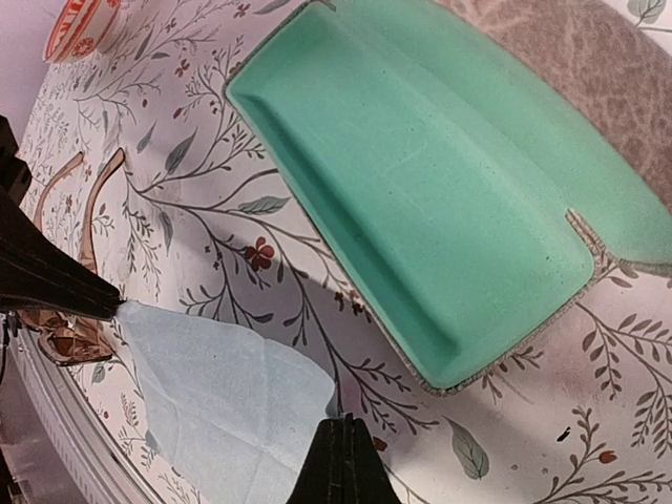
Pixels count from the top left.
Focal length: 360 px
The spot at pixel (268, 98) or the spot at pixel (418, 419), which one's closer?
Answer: The spot at pixel (418, 419), by the look of it.
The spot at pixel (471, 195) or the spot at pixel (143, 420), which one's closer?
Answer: The spot at pixel (471, 195), by the look of it.
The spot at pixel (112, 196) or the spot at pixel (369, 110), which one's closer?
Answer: The spot at pixel (369, 110), by the look of it.
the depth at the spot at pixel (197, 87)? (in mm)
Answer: About 189 millimetres.
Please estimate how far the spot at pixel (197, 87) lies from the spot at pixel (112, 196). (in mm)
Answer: Straight line: 103 millimetres.
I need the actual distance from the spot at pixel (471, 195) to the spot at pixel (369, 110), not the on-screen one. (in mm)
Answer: 53 millimetres
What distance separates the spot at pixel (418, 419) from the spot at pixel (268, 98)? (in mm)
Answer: Somewhere around 152 millimetres.
